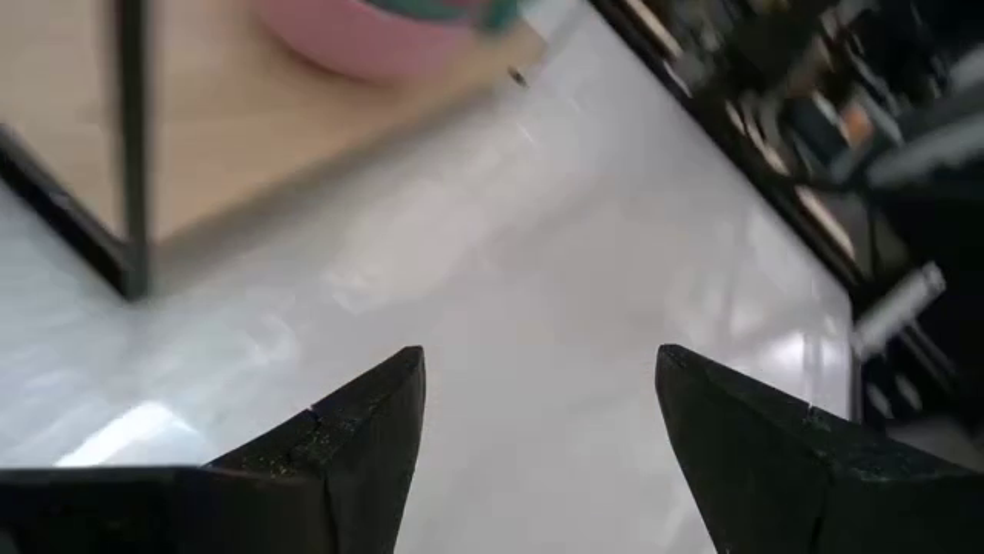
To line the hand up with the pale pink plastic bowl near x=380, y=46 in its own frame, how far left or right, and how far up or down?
left: 2.8 inches, up: 3.2 inches
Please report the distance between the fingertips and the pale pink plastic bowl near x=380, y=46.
approx. 8.6 inches
